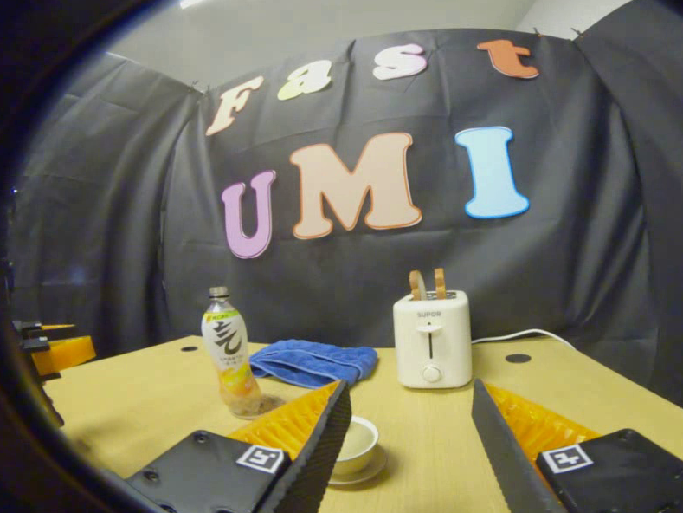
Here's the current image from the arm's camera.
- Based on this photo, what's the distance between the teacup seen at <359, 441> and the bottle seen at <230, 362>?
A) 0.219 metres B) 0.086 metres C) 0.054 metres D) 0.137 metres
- A
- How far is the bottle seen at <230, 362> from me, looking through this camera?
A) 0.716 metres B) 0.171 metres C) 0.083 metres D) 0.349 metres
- D
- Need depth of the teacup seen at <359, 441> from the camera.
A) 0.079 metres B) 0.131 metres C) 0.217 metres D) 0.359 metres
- C
